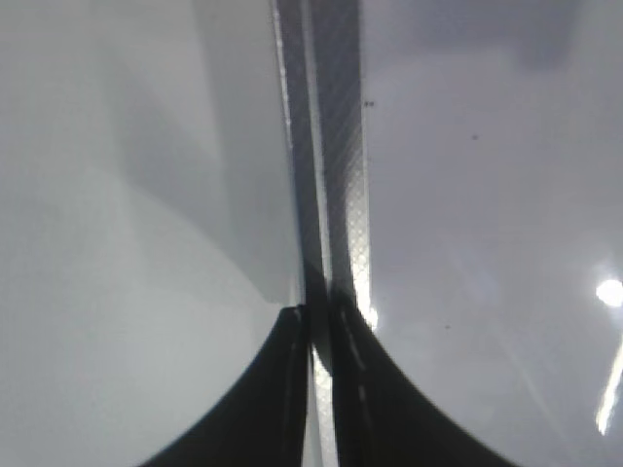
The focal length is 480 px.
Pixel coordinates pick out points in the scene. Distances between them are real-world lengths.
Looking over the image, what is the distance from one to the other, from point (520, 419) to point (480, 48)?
5.96 inches

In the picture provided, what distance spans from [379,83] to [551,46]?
0.165 feet

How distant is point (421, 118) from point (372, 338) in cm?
7.3

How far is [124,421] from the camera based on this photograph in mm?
184

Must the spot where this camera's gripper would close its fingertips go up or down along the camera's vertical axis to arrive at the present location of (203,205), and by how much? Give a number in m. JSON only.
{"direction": "up", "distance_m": 0.039}

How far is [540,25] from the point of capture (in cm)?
13.5

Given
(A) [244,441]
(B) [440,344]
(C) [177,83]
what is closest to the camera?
(A) [244,441]

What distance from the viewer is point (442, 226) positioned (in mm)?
160

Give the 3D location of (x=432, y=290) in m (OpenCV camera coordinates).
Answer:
(0.043, 0.026, 0.170)

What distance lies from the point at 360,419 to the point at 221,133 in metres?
0.090

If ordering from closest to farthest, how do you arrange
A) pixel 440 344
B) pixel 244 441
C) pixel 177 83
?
pixel 244 441, pixel 177 83, pixel 440 344

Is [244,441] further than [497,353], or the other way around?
[497,353]

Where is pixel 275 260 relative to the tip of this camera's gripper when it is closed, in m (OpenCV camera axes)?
(-0.015, -0.021, 0.042)

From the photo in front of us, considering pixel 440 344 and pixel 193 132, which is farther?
pixel 440 344

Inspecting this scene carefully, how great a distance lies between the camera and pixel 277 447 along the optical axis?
0.065 m

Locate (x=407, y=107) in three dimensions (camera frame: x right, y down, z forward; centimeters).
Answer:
(2.8, -3.3, 14.2)

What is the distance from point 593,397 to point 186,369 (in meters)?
0.166

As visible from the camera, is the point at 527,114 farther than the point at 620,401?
No

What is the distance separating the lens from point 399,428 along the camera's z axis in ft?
0.230

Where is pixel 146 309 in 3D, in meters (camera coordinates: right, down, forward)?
(-0.056, 0.031, 0.163)

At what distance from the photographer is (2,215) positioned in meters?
0.140

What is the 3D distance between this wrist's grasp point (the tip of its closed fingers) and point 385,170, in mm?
61

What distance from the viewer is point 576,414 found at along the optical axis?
203 mm

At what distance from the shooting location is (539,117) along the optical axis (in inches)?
5.82

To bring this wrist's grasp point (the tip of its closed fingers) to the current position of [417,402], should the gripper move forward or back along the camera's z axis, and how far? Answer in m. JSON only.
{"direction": "back", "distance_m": 0.042}

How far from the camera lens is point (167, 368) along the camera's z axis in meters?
0.180

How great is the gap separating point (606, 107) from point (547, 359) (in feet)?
0.322
